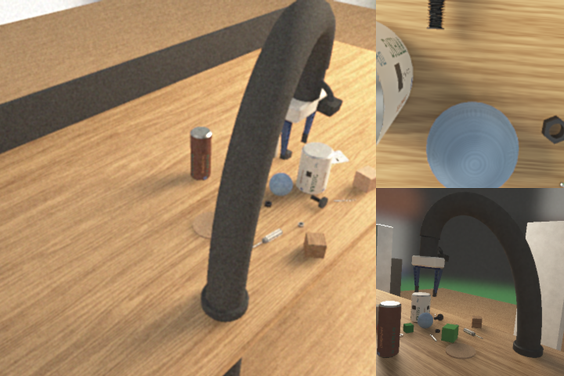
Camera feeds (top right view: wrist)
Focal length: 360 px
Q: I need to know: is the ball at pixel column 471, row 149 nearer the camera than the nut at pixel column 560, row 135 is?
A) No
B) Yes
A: B
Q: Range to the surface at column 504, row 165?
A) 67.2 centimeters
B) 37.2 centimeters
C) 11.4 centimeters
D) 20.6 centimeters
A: D
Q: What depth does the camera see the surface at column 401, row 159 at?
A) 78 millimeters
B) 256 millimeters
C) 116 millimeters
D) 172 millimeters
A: B
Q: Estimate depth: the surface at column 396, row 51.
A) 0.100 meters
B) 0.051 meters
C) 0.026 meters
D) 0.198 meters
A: D
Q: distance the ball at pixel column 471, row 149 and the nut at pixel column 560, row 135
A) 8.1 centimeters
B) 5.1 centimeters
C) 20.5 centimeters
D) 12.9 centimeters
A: A
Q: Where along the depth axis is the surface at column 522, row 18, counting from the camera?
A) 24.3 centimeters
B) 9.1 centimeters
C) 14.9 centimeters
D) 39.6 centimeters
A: A
